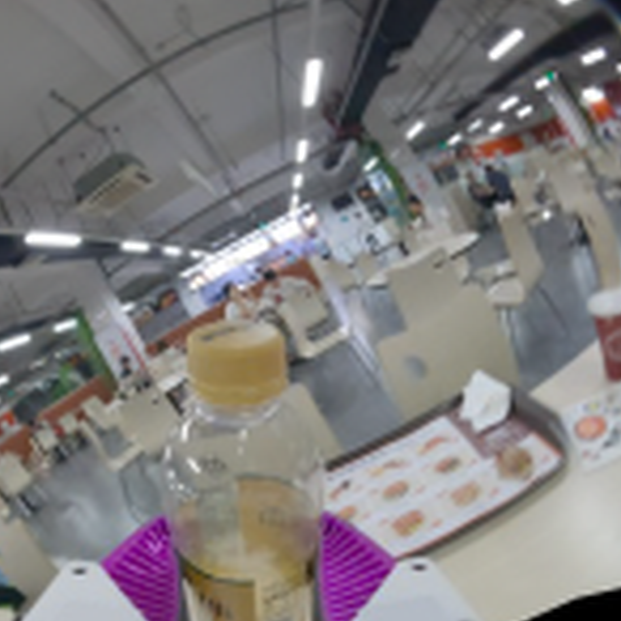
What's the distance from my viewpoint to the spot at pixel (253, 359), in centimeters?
around 8.6 cm
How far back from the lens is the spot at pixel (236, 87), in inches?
around 156.4 in
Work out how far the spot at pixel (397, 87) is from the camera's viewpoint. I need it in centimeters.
around 524.4 cm
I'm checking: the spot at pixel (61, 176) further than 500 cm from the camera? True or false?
false
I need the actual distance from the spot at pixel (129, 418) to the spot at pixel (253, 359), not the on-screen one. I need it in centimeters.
around 237.4 cm
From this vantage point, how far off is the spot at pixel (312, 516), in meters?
around 0.091 m
